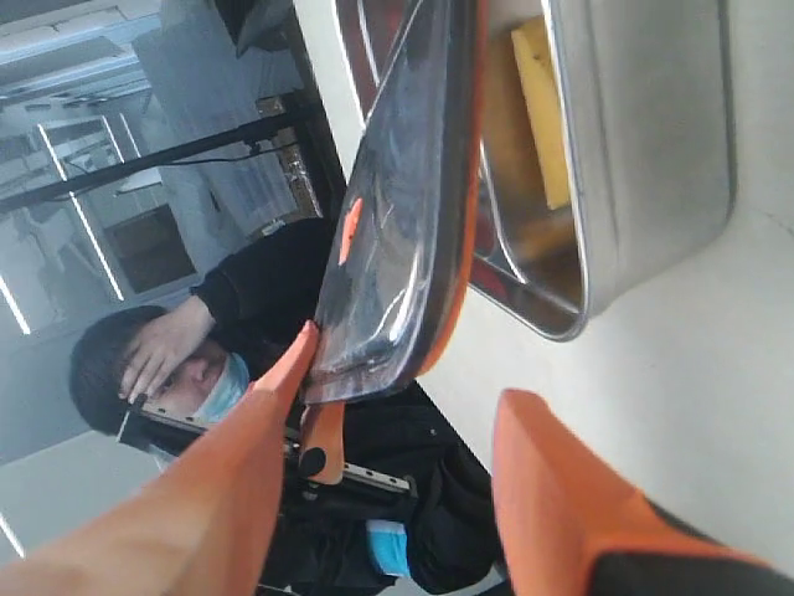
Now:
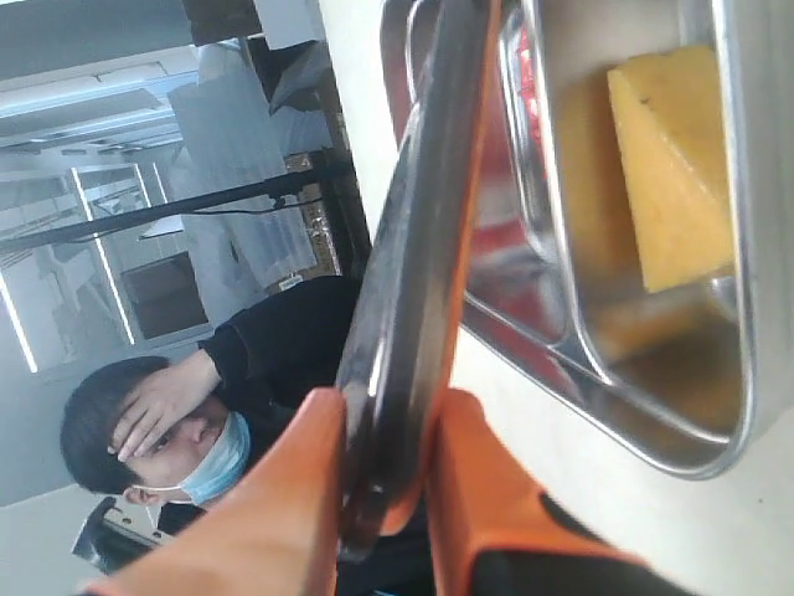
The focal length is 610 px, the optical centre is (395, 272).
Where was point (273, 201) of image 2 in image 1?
[249, 148]
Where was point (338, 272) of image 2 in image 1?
[319, 215]
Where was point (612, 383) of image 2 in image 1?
[525, 281]
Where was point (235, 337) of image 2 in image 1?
[225, 281]
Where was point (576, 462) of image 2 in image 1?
[528, 360]
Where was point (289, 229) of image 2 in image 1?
[267, 175]
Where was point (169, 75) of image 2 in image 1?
[128, 20]
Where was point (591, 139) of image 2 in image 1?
[502, 88]
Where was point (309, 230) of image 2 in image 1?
[287, 175]
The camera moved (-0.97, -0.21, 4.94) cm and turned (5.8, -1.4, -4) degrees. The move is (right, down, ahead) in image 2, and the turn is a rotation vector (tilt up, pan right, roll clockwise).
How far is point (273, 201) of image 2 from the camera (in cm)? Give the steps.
In image 1: (249, 148)
Lens distortion: small
With the camera's turn undone = (249, 148) rotated by (-5.8, 1.4, 4) degrees = (274, 203)
Parallax in y = 203 − 201 = 2 px, too small to triangulate
Depth by eye ≈ 152.5 cm
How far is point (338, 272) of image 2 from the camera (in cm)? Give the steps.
In image 1: (319, 215)
Lens distortion: small
With the camera's turn undone = (319, 215) rotated by (-5.8, 1.4, 4) degrees = (336, 272)
Parallax in x = 336 − 338 = -2 px, too small to triangulate
Depth by eye ≈ 187.6 cm
